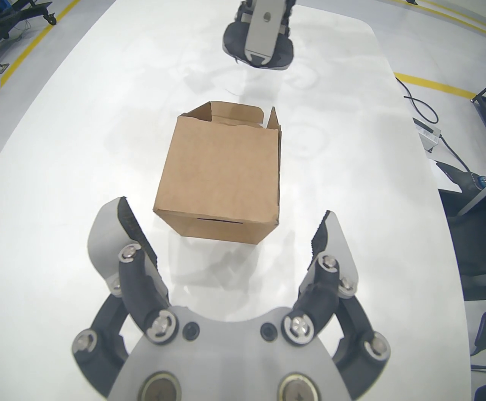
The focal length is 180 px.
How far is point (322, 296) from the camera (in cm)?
6.9
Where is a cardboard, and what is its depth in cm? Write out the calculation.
Location: (220, 184)
Endpoints: (165, 164), (279, 177)
Apparent size = √((279 - 165)² + (177 - 164)²) = 115 px
Actual size ≈ 7.9 cm
Distance = focal length · actual size / apparent size = 180 · 7.9 / 115 = 12.4 cm
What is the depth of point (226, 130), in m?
0.137
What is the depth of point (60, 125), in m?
0.229
